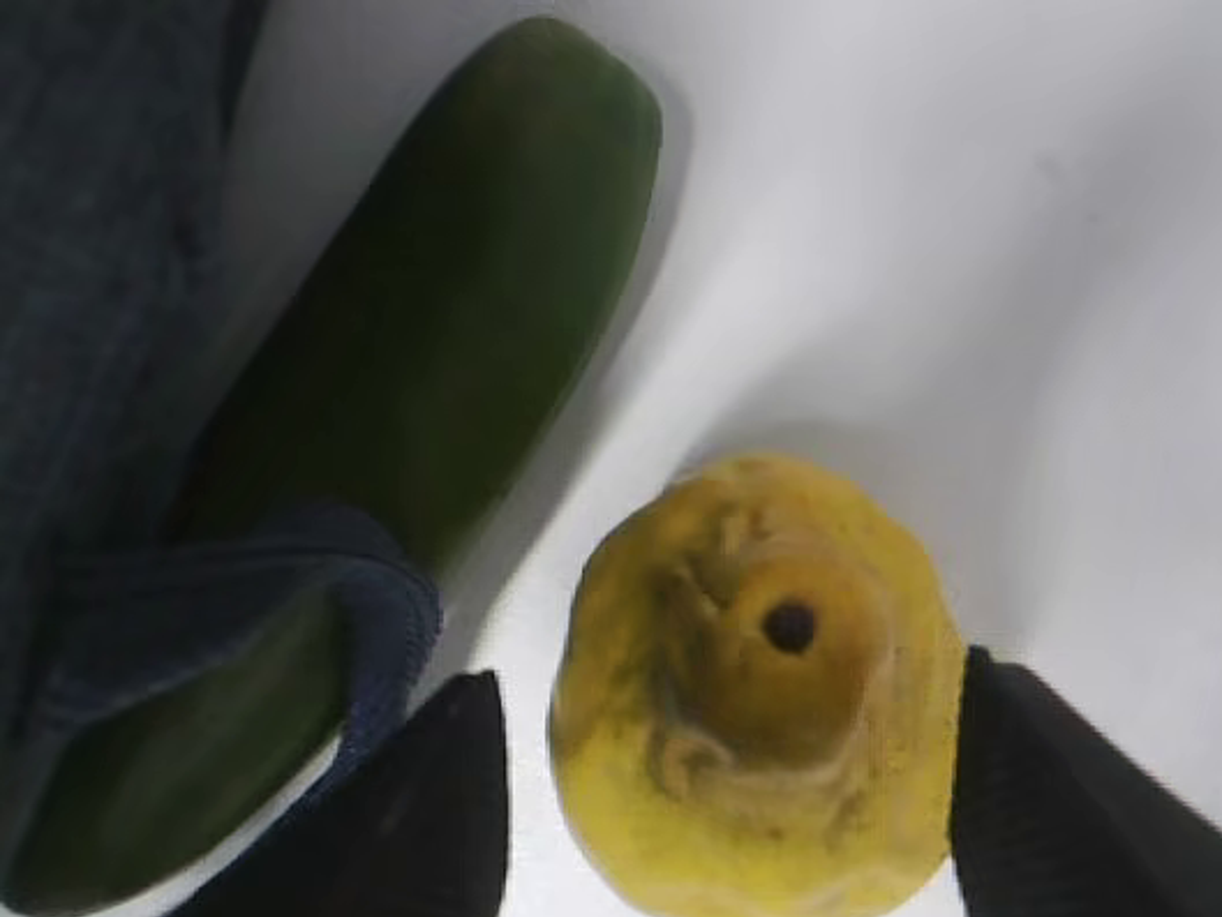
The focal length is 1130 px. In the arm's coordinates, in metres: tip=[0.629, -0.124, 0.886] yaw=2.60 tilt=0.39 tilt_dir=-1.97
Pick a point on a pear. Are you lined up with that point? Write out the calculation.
Pear: pixel (761, 728)
Where the gripper would land: (740, 709)
Gap right in the image ≈ 0.003 m
Gap up in the image ≈ -0.003 m
Image right, in the arm's axes = (cos(yaw), sin(yaw)) = (cos(2.60), sin(2.60)) = (-0.857, 0.516)
Image up, in the arm's axes = (-sin(yaw), cos(yaw)) = (-0.516, -0.857)
Move = gap right * image right + gap up * image up = 0.003 * (-0.857, 0.516) + (-0.003) * (-0.516, -0.857) = (-0.001, 0.004) m
Goal = tip + move = (0.629, -0.124) + (-0.001, 0.004) = (0.628, -0.120) m
Length of the move = sqrt((-0.001)^2 + 0.004^2) = 0.004 m
Lined up (within 0.02 m)? 0.004 < 0.02, so yes
